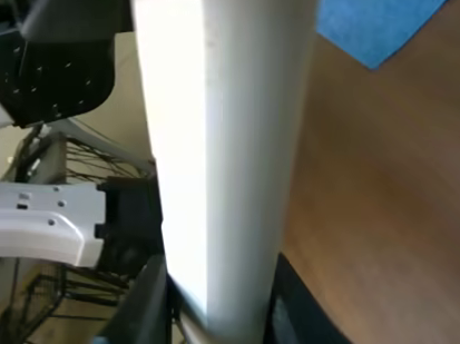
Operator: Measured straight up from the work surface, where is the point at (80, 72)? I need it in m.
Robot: 0.274 metres
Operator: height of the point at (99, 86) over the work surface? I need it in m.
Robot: 0.261 metres
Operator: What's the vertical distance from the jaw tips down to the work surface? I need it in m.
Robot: 0.254 metres
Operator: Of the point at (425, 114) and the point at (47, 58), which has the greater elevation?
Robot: The point at (47, 58)
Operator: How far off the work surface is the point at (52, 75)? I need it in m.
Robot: 0.284 metres
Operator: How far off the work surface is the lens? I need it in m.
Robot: 0.327 metres
